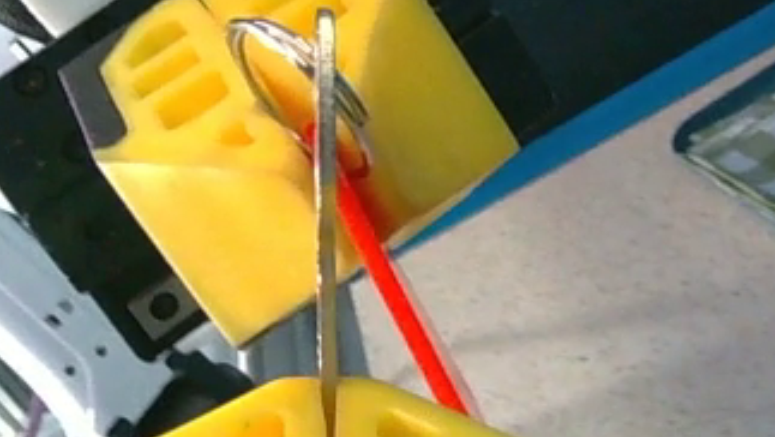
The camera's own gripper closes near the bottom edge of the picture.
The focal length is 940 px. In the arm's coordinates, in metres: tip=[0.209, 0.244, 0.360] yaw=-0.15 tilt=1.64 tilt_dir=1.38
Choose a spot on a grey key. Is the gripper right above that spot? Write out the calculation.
Grey key: pixel (327, 265)
Going straight down, the gripper lands: below the picture
Offset right in the picture ≈ 0.007 m
Offset up in the picture ≈ 0.007 m
Picture right, in the arm's axes = (cos(yaw), sin(yaw)) = (cos(-0.15), sin(-0.15)) = (0.989, -0.149)
Picture up, in the arm's axes = (-sin(yaw), cos(yaw)) = (0.149, 0.989)
Move = offset right × picture right + offset up × picture up = 0.007 × (0.989, -0.149) + 0.007 × (0.149, 0.989) = (0.008, 0.006) m
Goal = tip + move = (0.209, 0.244) + (0.008, 0.006) = (0.217, 0.250) m
Distance to move = √(0.008² + 0.006²) = 0.010 m
Lined up (within 0.02 m)? 0.010 < 0.02, so yes
